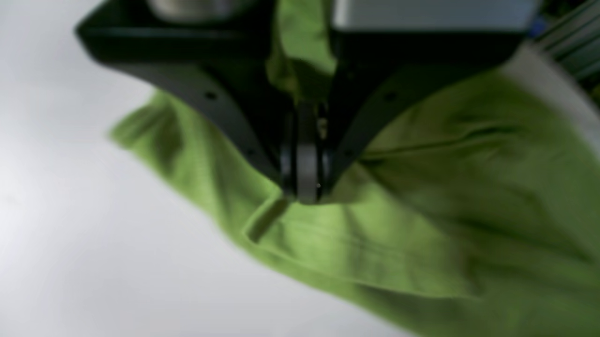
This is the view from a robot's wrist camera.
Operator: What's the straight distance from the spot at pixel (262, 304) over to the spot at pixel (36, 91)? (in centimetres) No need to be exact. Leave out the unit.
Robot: 16
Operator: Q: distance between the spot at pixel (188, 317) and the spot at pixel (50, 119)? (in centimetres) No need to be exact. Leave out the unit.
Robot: 12
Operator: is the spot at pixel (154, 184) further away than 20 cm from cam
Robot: No.
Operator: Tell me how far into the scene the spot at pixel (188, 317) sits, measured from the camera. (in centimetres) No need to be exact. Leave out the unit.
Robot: 12
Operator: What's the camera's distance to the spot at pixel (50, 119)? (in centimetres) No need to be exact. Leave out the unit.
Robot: 12
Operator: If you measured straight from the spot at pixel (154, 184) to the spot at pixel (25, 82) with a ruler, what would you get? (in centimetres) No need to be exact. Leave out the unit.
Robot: 8
